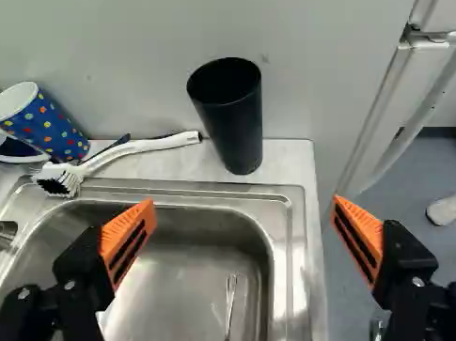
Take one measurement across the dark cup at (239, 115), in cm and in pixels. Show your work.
Actual size ≈ 7.6 cm
Opposite edges: (199, 116), (261, 115)
Size in the image = √((261 − 199)² + (116 − 115)²) = 62 px
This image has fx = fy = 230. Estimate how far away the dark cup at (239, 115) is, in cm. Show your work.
Distance from the camera = focal length × actual size / size in the image = 230 × 7.6 / 62 = 28.2 cm
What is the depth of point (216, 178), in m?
0.383
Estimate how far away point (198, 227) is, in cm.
41.6
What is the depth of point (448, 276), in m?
0.983
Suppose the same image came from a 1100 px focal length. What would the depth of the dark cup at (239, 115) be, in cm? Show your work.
Distance from the camera = focal length × actual size / size in the image = 1100 × 7.6 / 62 = 134.8 cm
